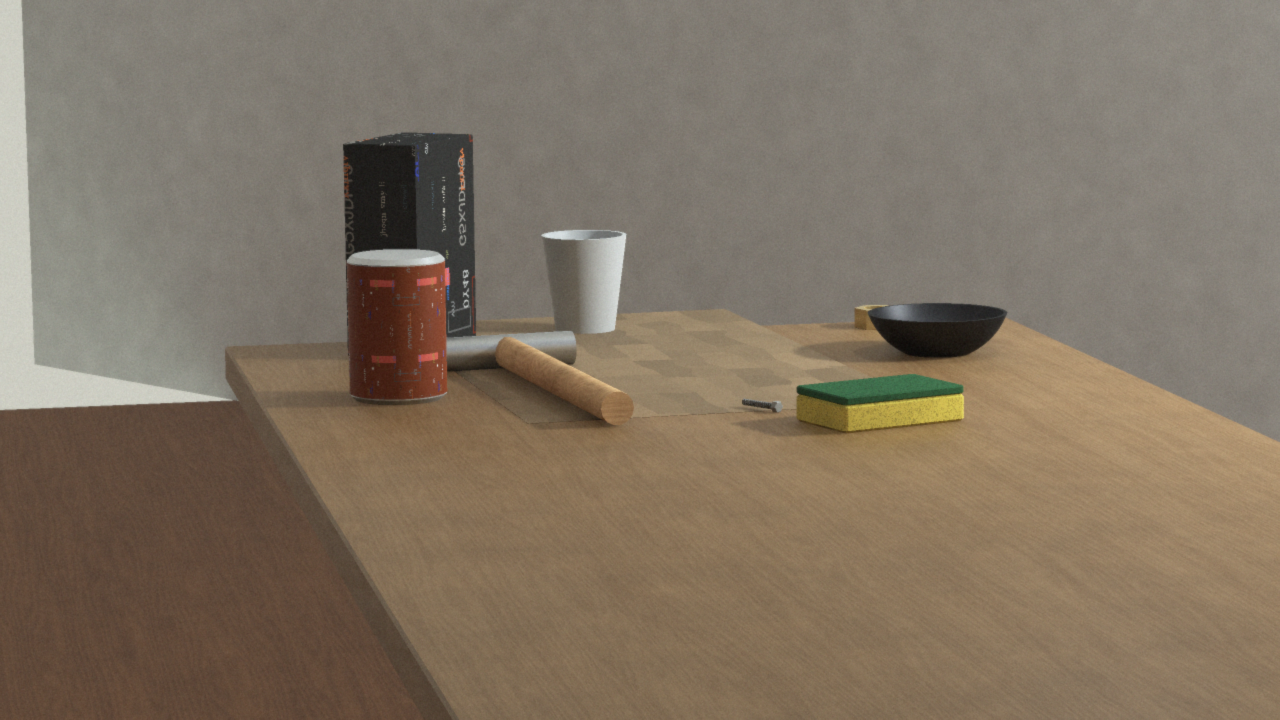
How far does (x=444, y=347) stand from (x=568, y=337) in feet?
0.606

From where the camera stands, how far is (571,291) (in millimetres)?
3117

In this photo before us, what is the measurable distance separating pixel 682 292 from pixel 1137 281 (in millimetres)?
1015

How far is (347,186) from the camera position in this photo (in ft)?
9.811

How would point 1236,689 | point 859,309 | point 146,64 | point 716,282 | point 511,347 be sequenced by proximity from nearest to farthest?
1. point 1236,689
2. point 511,347
3. point 859,309
4. point 716,282
5. point 146,64

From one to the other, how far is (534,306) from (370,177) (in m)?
3.720

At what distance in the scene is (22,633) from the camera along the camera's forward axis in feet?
17.463

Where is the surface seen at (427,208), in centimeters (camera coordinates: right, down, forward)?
(-17.2, -12.3, 298.6)

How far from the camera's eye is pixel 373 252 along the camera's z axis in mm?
2796

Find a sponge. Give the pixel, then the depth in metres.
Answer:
(879, 403), 2.630 metres

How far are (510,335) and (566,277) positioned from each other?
0.191 m

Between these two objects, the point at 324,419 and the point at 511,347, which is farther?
the point at 511,347

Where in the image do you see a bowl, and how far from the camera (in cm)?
[937,327], 293.9 cm

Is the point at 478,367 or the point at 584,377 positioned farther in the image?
the point at 478,367

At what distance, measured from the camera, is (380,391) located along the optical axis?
276.2 centimetres

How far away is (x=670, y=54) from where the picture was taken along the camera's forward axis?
636.8cm

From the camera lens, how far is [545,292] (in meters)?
6.674

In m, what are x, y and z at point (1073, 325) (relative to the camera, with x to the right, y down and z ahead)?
(0.680, -0.054, 5.773)

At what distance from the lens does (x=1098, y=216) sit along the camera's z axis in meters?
5.711
